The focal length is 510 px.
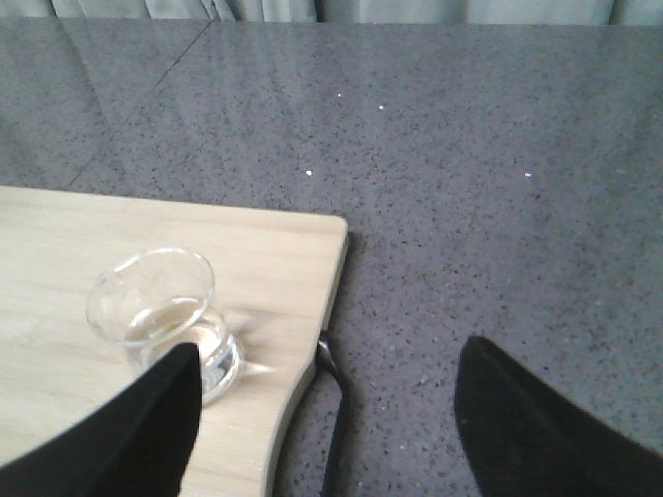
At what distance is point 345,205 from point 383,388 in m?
0.14

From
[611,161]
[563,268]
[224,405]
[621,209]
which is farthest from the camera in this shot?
[611,161]

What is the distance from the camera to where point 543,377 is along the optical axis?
24.6 centimetres

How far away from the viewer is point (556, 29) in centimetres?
50.4

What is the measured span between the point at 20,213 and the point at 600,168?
0.39 meters

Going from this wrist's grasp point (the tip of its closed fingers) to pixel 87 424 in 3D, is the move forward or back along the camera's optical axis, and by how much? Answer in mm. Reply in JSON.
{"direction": "back", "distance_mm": 38}

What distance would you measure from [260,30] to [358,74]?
152mm

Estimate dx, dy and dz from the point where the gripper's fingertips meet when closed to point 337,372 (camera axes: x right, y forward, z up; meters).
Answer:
(0.000, 0.126, -0.033)

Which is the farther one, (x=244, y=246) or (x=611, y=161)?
(x=611, y=161)

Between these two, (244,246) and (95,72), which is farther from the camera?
(95,72)

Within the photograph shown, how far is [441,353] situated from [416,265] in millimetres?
60

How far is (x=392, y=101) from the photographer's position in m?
0.43

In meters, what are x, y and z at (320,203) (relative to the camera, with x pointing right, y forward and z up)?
(-0.010, 0.346, 0.023)

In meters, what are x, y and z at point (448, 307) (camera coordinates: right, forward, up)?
(0.062, 0.278, -0.038)

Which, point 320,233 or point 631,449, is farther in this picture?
point 320,233

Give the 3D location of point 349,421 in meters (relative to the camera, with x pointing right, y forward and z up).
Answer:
(0.007, 0.236, -0.086)

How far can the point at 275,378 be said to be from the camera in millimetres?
234

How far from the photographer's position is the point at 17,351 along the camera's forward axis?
0.844ft

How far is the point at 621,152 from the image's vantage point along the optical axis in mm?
363

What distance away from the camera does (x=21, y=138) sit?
1.425 feet

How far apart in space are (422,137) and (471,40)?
0.17 m

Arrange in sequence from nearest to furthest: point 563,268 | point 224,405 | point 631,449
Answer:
point 631,449, point 224,405, point 563,268

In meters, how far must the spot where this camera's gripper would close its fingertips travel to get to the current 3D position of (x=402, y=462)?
0.13

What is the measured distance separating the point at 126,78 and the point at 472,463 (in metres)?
0.50

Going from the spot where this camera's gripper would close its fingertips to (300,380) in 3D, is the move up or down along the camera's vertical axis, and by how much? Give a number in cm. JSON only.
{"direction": "down", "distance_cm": 3.5}

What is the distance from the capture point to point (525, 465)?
0.272 ft

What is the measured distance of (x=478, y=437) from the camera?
4.06 inches
